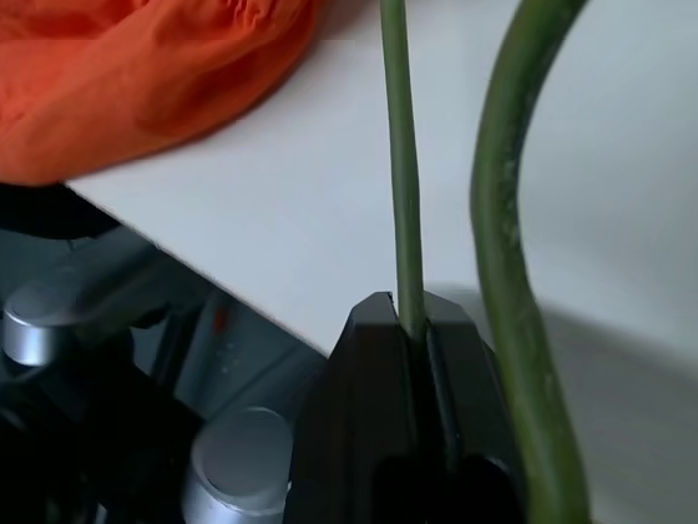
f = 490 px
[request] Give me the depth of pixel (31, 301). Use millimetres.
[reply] The depth is 379 millimetres.
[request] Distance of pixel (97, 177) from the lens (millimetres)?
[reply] It's about 209 millimetres away.
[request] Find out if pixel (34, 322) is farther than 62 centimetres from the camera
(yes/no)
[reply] No.
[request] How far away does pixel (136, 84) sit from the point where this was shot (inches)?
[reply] Around 6.6 inches.
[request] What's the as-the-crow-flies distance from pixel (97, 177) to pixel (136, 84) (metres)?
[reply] Estimated: 0.060 metres.
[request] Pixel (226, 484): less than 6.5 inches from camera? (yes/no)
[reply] No.
